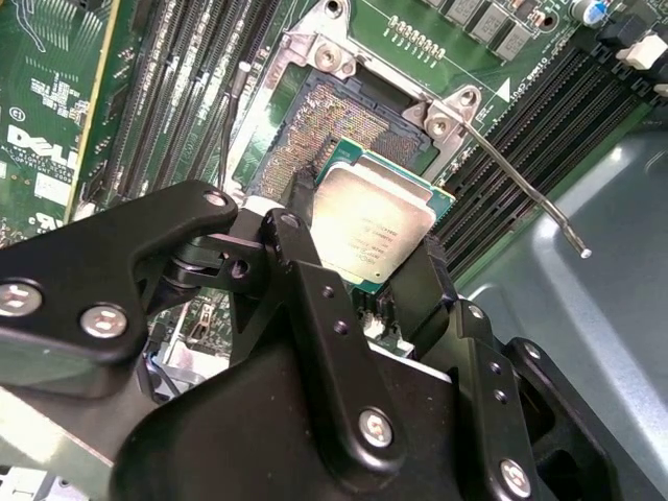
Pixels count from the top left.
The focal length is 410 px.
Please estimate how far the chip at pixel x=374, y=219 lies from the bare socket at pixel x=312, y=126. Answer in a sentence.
My estimate is 1.6 inches.

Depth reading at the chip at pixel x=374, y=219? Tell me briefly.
5.6 inches, roughly.

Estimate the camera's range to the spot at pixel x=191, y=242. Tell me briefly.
Somewhere near 3.9 inches.

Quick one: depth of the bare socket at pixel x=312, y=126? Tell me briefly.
About 5.9 inches.

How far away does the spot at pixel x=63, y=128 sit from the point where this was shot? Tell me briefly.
About 6.0 inches from the camera.

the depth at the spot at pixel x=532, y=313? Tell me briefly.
6.5 inches from the camera.

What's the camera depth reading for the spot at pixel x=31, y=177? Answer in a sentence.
It's about 6.5 inches away.

